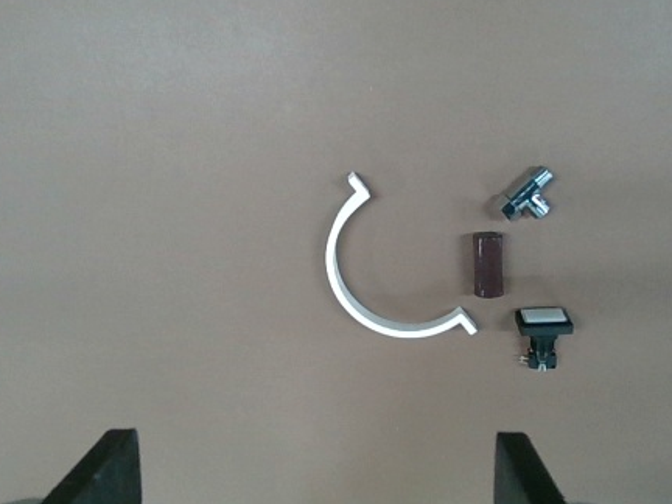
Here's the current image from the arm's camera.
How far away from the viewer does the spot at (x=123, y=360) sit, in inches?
26.5 in
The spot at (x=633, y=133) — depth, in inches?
22.0 in
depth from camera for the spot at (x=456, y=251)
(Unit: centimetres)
60.5 cm
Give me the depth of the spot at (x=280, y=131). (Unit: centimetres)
59.5 cm
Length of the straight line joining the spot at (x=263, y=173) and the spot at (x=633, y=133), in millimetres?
360 mm
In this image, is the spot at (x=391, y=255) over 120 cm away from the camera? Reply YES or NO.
NO
